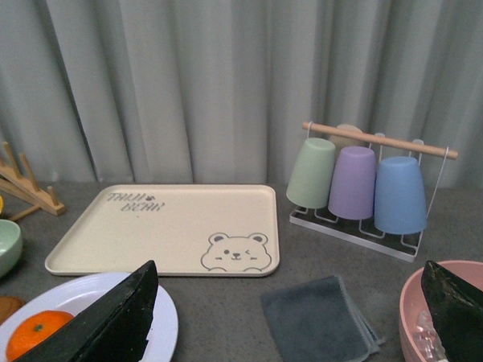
[request] Is the gripper to the left of the plate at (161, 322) in the image? Reply YES or NO.
[reply] NO
[request] If we only count the gripper's forward direction, how far is the plate from the fingertips? Answer in a sentence.
[reply] Only counting the approach direction, the plate is forward of the fingertip plane by 7.4 in.
